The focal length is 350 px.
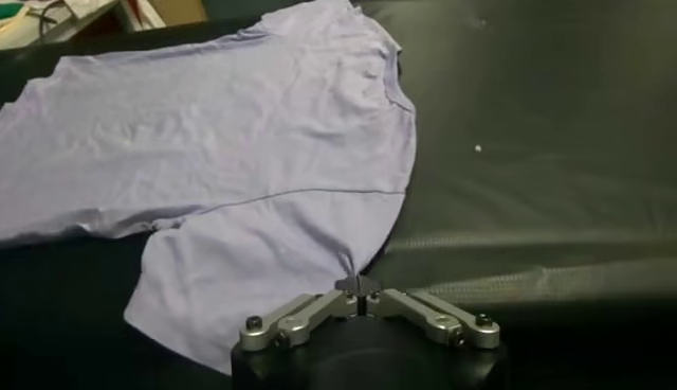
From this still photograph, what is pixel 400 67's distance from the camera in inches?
17.31

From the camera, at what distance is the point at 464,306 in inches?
9.24

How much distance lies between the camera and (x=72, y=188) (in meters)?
0.359

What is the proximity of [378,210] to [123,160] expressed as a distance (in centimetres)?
28.6

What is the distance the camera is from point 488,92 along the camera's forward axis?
0.385m

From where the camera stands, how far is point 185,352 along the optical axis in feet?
0.777

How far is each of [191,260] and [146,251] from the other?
0.045 meters

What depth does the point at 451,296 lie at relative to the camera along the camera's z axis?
24.0cm

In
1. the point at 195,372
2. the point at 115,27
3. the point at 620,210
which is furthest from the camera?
the point at 115,27

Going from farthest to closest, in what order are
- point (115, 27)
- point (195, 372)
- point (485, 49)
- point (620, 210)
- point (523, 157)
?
point (115, 27) → point (485, 49) → point (523, 157) → point (620, 210) → point (195, 372)

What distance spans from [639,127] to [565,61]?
0.126 m

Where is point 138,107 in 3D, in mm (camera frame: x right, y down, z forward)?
(-264, -121, 451)

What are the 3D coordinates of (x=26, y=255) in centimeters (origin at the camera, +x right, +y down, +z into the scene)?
(-28.8, 5.1, 31.6)

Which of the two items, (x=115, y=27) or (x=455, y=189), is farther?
(x=115, y=27)

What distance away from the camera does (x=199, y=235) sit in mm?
286

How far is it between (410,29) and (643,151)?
0.331 metres

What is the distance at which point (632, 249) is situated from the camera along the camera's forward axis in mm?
245

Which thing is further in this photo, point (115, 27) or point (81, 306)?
point (115, 27)

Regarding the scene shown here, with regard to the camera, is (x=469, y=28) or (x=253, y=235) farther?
(x=469, y=28)

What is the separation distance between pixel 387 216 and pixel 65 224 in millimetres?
301

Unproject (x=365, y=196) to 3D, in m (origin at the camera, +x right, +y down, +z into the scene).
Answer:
(0.021, -0.003, 0.301)

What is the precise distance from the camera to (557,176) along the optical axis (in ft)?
0.971

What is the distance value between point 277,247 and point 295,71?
0.277m
